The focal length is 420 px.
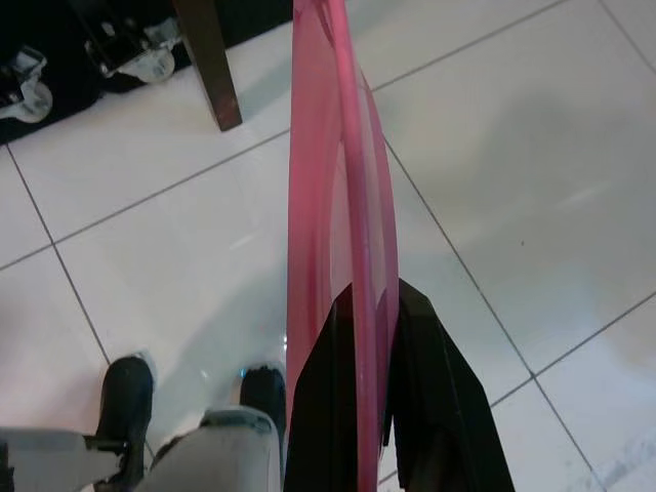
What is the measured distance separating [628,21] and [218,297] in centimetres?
99.5

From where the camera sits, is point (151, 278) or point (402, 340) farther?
point (151, 278)

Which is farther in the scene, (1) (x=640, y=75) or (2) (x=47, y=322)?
(1) (x=640, y=75)

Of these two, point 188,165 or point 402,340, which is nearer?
point 402,340

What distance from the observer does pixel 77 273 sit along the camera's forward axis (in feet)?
2.176

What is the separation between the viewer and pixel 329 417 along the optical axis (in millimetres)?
66

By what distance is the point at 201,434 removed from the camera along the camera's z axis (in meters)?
0.253

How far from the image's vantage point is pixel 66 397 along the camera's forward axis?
627mm

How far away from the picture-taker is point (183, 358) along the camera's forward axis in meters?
0.654

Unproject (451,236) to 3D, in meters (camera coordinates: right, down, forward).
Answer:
(0.211, -0.010, 0.711)

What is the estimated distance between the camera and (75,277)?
0.662 metres

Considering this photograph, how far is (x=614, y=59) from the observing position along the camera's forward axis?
0.849 m

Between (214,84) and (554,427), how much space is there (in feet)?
2.554

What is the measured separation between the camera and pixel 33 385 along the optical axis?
2.049 ft

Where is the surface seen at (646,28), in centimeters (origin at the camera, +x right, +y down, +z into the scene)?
(66.1, -44.6, 85.8)

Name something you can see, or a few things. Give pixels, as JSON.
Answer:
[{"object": "red plate", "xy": [343, 205]}]

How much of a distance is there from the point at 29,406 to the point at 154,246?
0.977 feet

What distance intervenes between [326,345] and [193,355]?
639 millimetres
